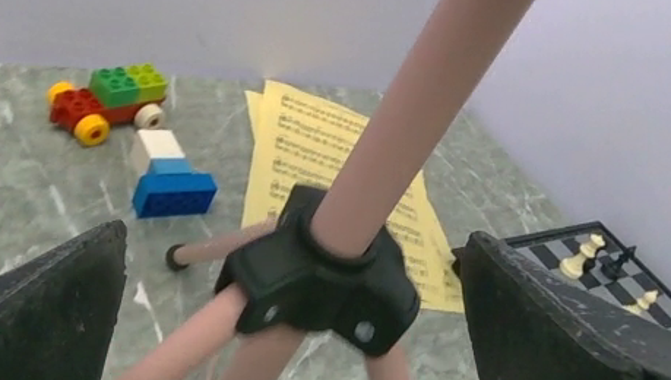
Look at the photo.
Query: How far is the surface at (152, 73) from where the picture was taken? No need to be exact.
Result: 59 centimeters
Query: Could you work out the distance between the surface at (152, 73) and the surface at (651, 171)? No need to be exact.
Result: 62 centimeters
Query: What distance separates the surface at (589, 256) from the camera? No need to be exact.
Result: 72 centimeters
Query: By what amount is the surface at (149, 89) deeper than the surface at (629, 363)? No need to be exact.
Result: 51 centimeters
